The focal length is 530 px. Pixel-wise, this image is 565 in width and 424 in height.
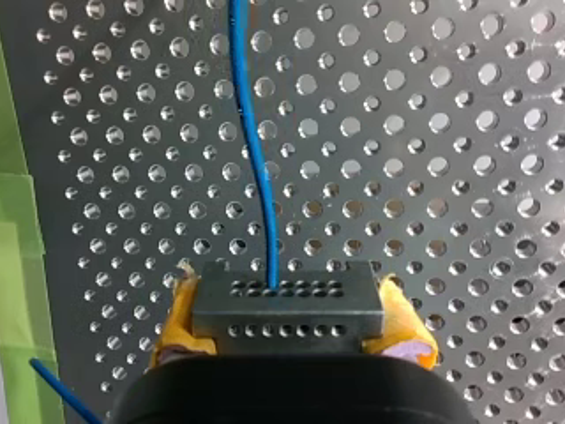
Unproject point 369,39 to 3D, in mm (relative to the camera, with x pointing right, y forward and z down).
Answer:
(39, 240, -76)

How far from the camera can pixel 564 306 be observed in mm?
258

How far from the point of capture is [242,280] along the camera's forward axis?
126 mm

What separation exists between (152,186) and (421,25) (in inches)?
5.94

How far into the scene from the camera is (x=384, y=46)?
23.9cm

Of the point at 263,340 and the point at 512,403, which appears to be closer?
the point at 263,340

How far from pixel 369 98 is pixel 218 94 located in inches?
2.86

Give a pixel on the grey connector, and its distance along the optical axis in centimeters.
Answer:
(286, 299), 11.7 centimeters

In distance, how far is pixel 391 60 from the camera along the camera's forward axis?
0.24m

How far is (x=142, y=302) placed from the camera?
29.9 centimetres

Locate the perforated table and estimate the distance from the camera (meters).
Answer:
[474, 177], 0.248 meters

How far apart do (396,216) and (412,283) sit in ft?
0.12

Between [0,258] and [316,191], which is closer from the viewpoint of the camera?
[316,191]

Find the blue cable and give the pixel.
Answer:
(255, 159)

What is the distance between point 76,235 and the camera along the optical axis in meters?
0.29

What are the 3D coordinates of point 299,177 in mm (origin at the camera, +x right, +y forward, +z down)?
(8, 263, -17)

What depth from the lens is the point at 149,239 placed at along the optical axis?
28.7 cm

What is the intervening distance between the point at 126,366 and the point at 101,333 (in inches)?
0.98

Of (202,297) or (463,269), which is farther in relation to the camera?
(463,269)

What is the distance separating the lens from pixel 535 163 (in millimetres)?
244
